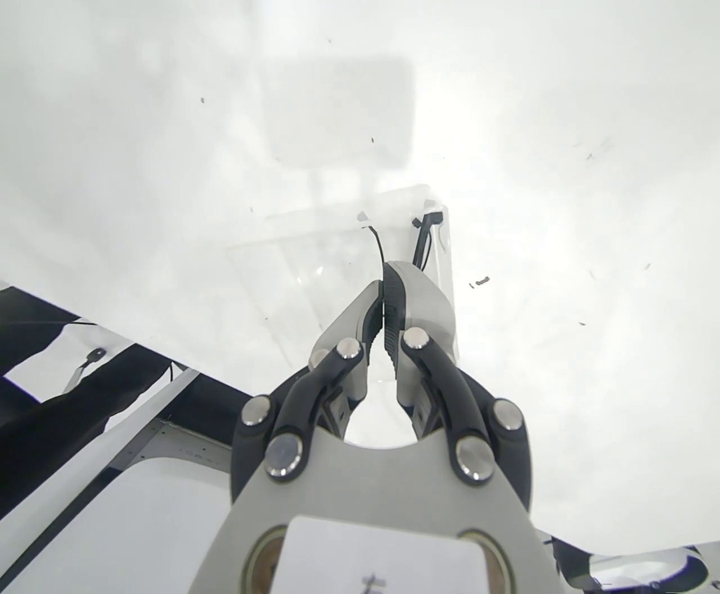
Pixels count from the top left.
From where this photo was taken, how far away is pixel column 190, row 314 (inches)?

Close to 7.0 inches.

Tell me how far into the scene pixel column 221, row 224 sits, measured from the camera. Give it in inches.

5.6 inches or so.

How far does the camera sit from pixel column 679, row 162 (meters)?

Around 0.115 meters.

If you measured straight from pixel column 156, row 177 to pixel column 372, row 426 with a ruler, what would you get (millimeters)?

That's roughly 239 millimeters.

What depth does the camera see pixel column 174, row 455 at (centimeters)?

Maybe 43.7 centimeters.

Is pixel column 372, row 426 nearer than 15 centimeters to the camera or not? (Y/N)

N

